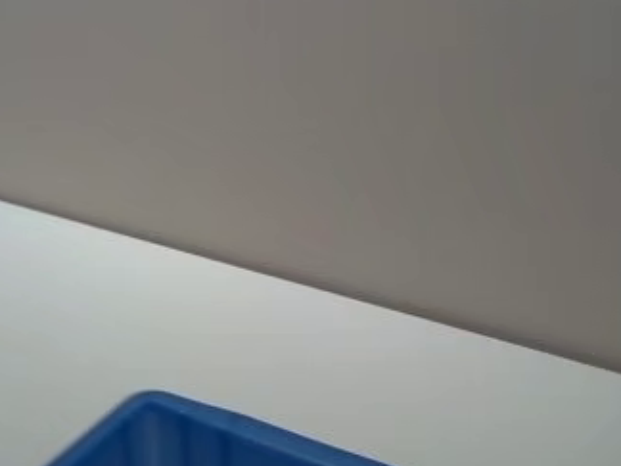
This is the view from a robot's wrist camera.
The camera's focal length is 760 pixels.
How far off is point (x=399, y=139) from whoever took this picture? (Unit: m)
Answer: 0.544
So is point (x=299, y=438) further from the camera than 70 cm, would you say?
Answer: No
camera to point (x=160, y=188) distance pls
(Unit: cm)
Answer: 66.7
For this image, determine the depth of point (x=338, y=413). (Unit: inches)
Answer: 18.3
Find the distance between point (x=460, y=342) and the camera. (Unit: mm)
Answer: 547
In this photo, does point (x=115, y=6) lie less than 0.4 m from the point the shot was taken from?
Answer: No
